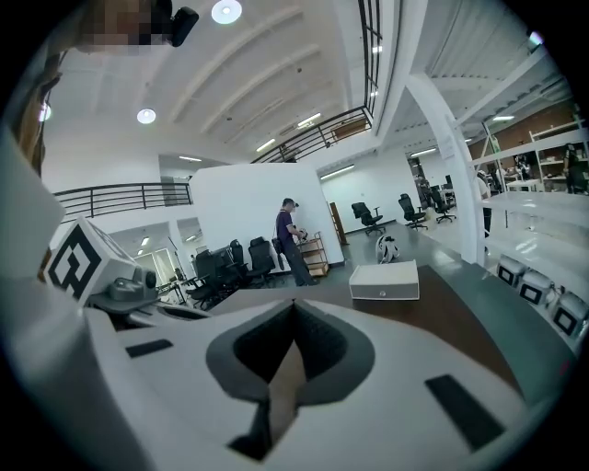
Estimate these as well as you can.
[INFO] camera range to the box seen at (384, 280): 16.6 inches
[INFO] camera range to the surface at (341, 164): 175.9 inches
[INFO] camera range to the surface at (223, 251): 116.5 inches
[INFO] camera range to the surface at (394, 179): 156.0 inches
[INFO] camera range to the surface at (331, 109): 212.8 inches
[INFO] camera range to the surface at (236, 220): 130.9 inches
